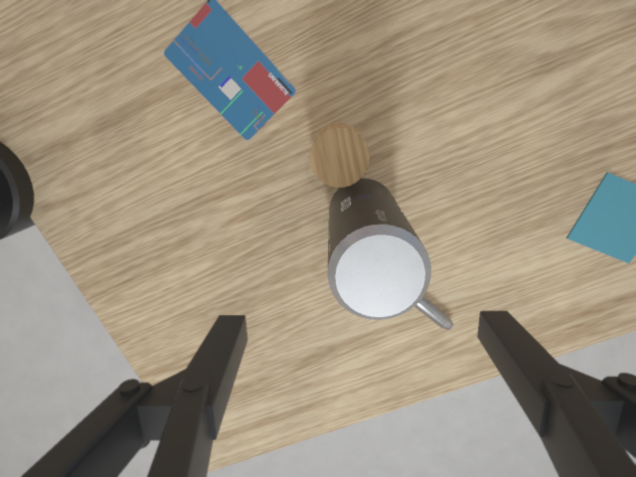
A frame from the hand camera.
In the actual world, the can seen at (374, 253) is how far from the card seen at (229, 70)?
(A) 34.9 cm
(B) 18.9 cm
B
In the actual world, the cylinder seen at (339, 155) is how far from the tile seen at (609, 220)?
(A) 32.7 cm
(B) 22.8 cm
(C) 46.9 cm
(D) 67.3 cm
B
In the actual world, pixel (437, 345) is how far from the plug seen at (434, 313)?
(A) 2.3 cm
(B) 1.3 cm
(C) 4.1 cm
(D) 0.7 cm
C
In the actual world, pixel (441, 428) is how far from pixel (441, 96)?
(A) 112.7 cm
(B) 207.1 cm
A
